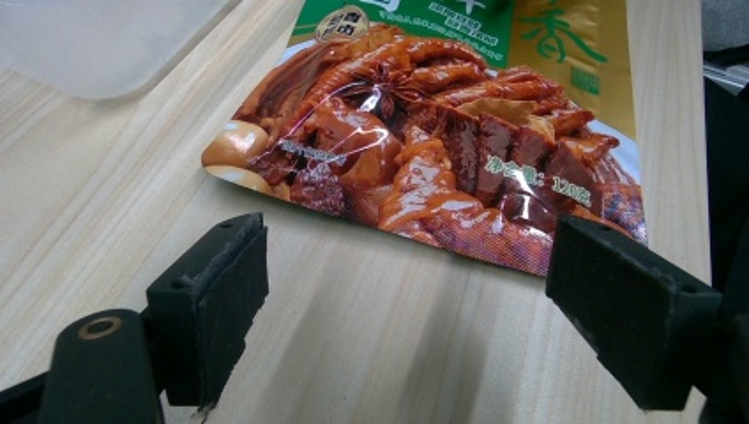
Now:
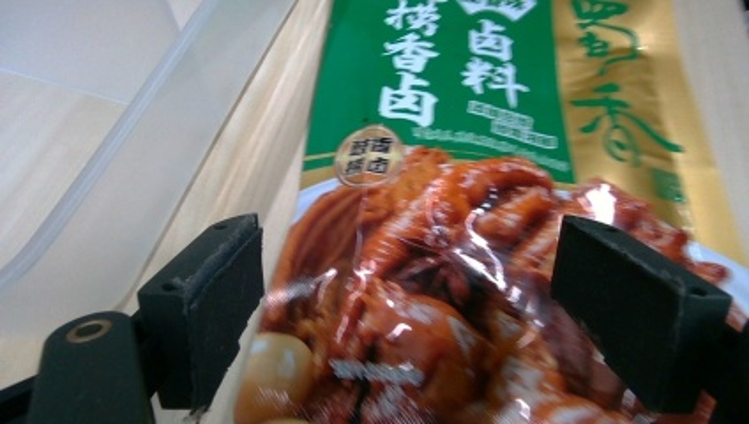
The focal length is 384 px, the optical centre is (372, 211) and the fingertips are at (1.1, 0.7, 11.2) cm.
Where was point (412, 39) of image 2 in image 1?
out of view
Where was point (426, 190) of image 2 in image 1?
[379, 48]
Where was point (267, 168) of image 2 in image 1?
[265, 32]
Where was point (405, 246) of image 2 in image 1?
[353, 77]
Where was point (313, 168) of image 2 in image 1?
[299, 34]
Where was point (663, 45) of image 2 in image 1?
out of view
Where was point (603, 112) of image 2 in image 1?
[544, 26]
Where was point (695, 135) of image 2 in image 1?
[620, 52]
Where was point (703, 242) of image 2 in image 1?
[603, 120]
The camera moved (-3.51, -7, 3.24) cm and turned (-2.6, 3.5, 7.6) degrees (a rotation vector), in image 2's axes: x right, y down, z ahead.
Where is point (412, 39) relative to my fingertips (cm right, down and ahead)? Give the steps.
In image 1: out of view, so can't triangulate
Depth by eye ≈ 16.5 cm
Right of the camera = (x − centre x) × depth / focal length = (412 − 372) × 16.5 / 384 = 1.7 cm
Down from the camera = (y − centre y) × depth / focal length = (39 − 211) × 16.5 / 384 = -7.4 cm
Offset = (right, down, depth) − fingertips = (1.7, -7.4, 16.5) − (1.1, 0.7, 11.2) = (0.6, -8.1, 5.3) cm
If I closed now, would that point be between the fingertips? no
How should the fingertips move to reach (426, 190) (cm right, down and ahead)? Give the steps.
In image 1: (379, 48)
Lens distortion: small
With the camera's turn undone = (379, 48) rotated by (2.6, -3.5, -7.6) degrees = (332, 29)
Disparity in y = 29 − 190 = -161 px
Pixels from centre = 29 − 211 = -182 px
Depth = (focal length × move down − pixels from centre × move ahead) / disparity = (384 × (-7) − (-182) × 3.24) / (-161) = (-2688 − (-589.68)) / (-161) = -2098.32 / (-161) = 13.0 cm
Right of the camera = (x − centre x) × depth / focal length = (426 − 372) × 13.0 / 384 = 1.8 cm
Down from the camera = (y − centre y) × depth / focal length = (190 − 211) × 13.0 / 384 = -0.7 cm
Offset = (right, down, depth) − fingertips = (1.8, -0.7, 13.0) − (1.1, 0.7, 11.2) = (0.7, -1.4, 1.8) cm
If I closed now, would that point be between the fingertips? no
